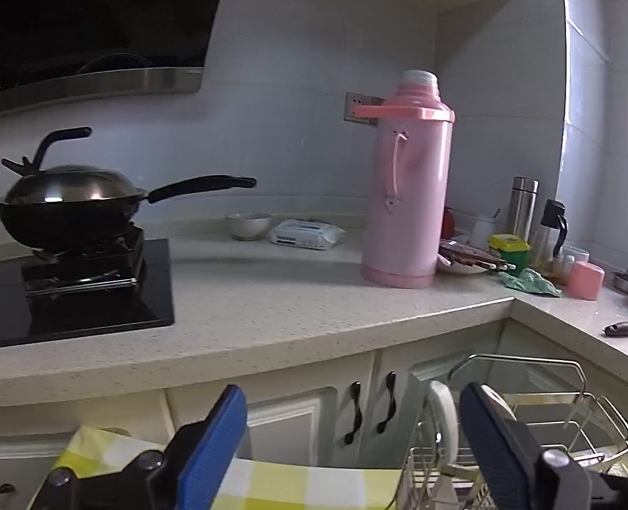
Query: distance camera the spot at pixel (308, 308)
Use cm. A rough figure will do. Spell it out.
Result: forty-seven centimetres
Query: The spot at pixel (67, 371) further away than the spot at pixel (550, 198)?
Result: no
Query: Camera distance of the spot at pixel (190, 454) in cm? A rough figure will do. Spell it out.
Result: seven centimetres
